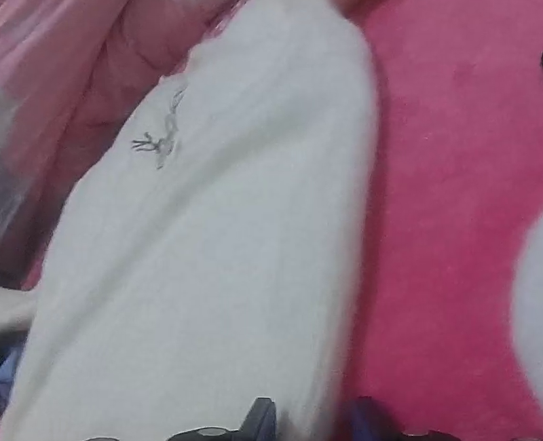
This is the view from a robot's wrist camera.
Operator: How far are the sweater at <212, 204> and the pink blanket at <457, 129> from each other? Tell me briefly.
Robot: Looks like 15.5 centimetres.
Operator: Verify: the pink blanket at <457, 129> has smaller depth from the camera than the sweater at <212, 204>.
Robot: yes
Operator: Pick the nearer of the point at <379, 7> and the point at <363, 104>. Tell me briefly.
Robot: The point at <363, 104>, by the look of it.
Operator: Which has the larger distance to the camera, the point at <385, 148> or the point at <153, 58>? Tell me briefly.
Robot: Probably the point at <153, 58>.
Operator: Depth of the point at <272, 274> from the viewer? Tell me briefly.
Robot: Roughly 21.1 centimetres.
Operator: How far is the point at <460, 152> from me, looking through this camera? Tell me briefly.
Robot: Maybe 19.2 centimetres.
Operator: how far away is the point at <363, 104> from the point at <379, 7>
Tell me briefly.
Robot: Roughly 16.3 centimetres.
